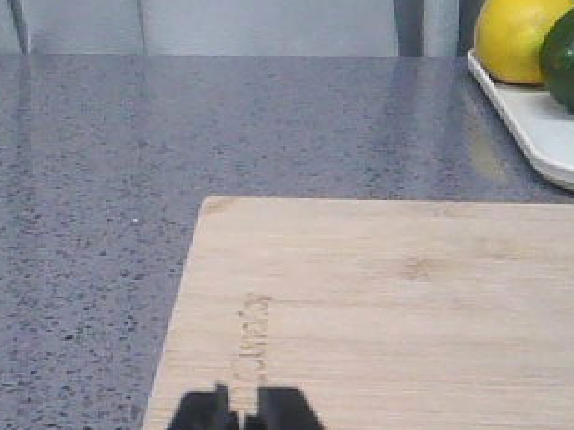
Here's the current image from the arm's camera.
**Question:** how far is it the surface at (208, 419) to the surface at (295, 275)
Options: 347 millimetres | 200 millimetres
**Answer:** 200 millimetres

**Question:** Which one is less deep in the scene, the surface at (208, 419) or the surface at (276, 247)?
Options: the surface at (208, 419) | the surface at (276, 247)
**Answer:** the surface at (208, 419)

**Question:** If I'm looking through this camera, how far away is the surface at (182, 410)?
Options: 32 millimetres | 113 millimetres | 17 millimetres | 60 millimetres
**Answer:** 113 millimetres

